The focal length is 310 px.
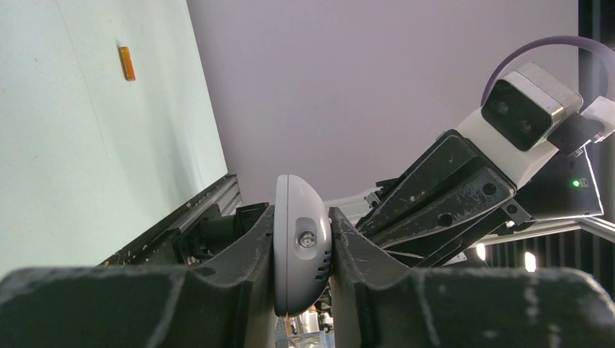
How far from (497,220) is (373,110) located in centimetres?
61.2

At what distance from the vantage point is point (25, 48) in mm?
263

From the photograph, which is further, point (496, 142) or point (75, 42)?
point (75, 42)

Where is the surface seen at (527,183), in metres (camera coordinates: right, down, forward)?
(0.170, 0.007, 0.242)

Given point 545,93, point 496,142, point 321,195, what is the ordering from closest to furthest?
point 545,93, point 496,142, point 321,195

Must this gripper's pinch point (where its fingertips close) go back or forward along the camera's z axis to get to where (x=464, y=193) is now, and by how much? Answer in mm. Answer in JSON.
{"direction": "forward", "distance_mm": 51}

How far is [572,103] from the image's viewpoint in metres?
0.17

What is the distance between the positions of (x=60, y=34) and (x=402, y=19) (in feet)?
2.27

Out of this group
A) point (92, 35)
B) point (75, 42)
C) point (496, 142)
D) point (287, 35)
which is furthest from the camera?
point (287, 35)

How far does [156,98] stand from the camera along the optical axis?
477mm

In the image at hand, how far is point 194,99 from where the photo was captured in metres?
0.64

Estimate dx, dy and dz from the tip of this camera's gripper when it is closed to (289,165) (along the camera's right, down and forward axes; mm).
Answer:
(-52, -42, 669)

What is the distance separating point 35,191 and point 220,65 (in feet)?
1.95

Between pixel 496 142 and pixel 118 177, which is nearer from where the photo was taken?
pixel 496 142

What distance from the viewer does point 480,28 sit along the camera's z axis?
75.6 cm

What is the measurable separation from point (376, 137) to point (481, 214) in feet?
2.05

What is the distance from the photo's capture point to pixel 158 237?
41.5 centimetres

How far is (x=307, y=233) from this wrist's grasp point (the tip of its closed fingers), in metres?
0.05

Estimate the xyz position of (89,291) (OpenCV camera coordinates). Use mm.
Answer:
(-23, 12, 32)

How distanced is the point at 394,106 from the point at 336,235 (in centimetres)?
74.0

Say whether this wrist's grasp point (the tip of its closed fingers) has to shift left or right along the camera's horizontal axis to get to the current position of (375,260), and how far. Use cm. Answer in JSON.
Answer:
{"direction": "right", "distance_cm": 1.9}

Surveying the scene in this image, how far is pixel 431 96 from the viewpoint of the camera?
788 mm

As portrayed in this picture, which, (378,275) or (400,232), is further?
(400,232)

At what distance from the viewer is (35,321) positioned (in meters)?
0.03

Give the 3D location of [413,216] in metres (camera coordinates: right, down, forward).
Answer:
(0.068, 0.028, 0.205)

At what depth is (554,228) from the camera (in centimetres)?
85.1

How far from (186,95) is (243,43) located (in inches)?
9.65
